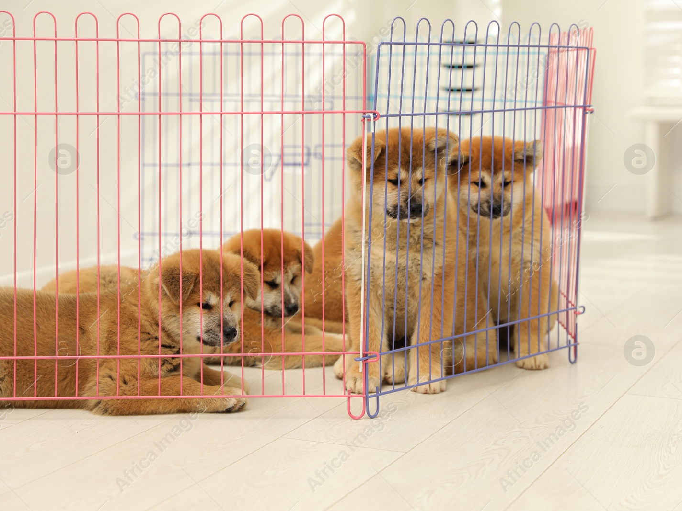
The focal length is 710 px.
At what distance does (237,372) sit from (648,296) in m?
2.34

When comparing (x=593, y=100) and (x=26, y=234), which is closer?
(x=26, y=234)

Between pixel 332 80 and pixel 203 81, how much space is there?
121 centimetres

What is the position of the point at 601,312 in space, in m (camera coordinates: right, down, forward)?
(1.31, 0.29, 3.55)

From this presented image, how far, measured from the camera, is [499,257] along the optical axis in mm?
2686

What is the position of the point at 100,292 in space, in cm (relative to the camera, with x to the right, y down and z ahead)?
(-79, 12, 235)

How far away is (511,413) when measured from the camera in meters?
2.28

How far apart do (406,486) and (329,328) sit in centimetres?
141

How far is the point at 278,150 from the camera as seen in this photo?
527cm

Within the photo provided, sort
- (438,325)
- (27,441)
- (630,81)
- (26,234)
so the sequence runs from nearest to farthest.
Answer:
(27,441), (438,325), (26,234), (630,81)

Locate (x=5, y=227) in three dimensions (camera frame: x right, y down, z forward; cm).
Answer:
(-160, -13, 339)

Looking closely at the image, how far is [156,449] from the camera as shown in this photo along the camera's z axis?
198 cm

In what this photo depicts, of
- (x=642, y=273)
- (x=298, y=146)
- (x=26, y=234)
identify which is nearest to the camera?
(x=26, y=234)

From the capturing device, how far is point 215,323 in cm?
228

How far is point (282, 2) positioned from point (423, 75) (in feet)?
4.58

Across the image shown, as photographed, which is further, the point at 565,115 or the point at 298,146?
the point at 298,146

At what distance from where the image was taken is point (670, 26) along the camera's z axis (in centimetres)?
661

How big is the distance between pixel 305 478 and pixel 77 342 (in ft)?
2.91

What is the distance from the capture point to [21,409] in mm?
2274

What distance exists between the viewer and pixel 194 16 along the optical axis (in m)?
4.32

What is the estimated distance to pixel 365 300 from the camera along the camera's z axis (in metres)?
2.35

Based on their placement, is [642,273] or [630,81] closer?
[642,273]

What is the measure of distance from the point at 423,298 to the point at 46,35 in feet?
7.46
